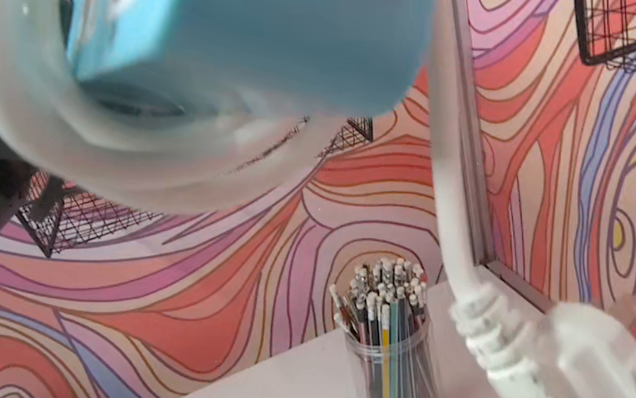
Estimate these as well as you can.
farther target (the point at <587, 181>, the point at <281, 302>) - The point at <281, 302>.
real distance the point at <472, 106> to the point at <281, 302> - 15.3 in.
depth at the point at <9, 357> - 28.2 in.
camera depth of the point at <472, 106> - 30.1 in.
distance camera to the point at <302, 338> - 32.5 in.
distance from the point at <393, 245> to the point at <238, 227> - 9.3 in.
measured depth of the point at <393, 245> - 32.3 in.
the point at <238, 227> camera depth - 29.6 in.
